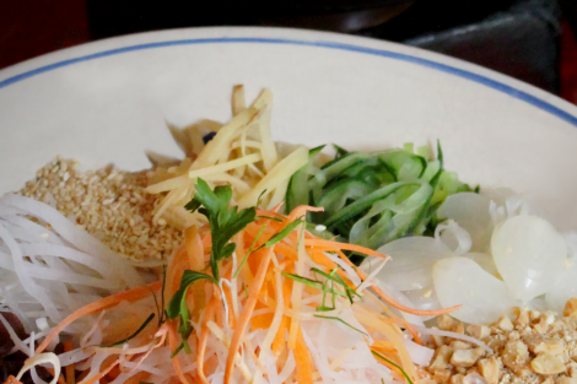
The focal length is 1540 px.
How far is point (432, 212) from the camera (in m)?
0.686
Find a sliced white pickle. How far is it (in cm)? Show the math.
Position in the image: (528, 255)
Edge pixels: (517, 216), (540, 293)
Size in pixels = √((540 − 517)² + (293 − 216)²) = 80 px
Real size ≈ 3.4 cm
Distance = focal length × real size / size in pixels = 1540 × 3.4 / 80 = 65.5 cm
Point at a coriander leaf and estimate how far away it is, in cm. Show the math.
Position in the image: (220, 220)
Edge pixels: (204, 179), (219, 279)
Size in pixels = √((219 − 204)² + (279 − 179)²) = 101 px
Real size ≈ 3.9 cm
Distance = focal length × real size / size in pixels = 1540 × 3.9 / 101 = 59.5 cm
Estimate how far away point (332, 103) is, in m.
0.705
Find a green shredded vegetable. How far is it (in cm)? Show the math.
Position in the image: (377, 194)
Edge pixels: (286, 199), (475, 189)
Size in pixels = √((475 − 286)² + (199 − 189)²) = 189 px
Real size ≈ 8.3 cm
Distance = focal length × real size / size in pixels = 1540 × 8.3 / 189 = 67.6 cm
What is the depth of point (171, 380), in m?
0.601
